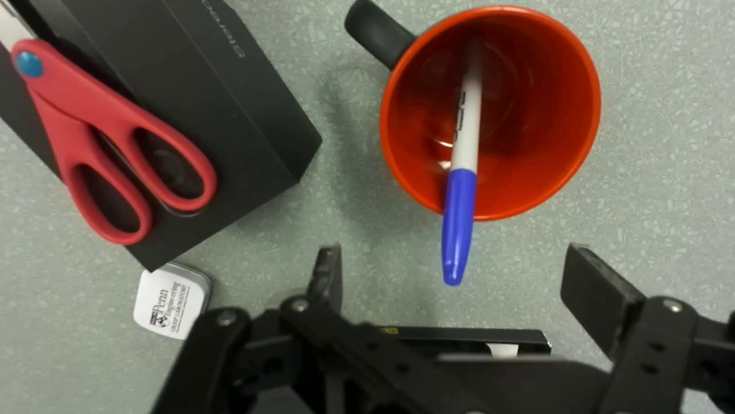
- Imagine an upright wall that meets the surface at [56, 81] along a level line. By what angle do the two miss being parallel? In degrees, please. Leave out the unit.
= 87
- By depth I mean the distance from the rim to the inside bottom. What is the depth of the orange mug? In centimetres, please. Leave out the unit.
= 8
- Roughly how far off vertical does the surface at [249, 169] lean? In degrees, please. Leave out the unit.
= 88
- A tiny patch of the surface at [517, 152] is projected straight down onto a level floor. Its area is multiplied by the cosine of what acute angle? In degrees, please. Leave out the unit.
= 83
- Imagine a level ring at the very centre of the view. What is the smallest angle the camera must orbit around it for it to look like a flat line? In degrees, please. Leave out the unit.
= 66
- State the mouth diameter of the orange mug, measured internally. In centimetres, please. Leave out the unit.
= 8
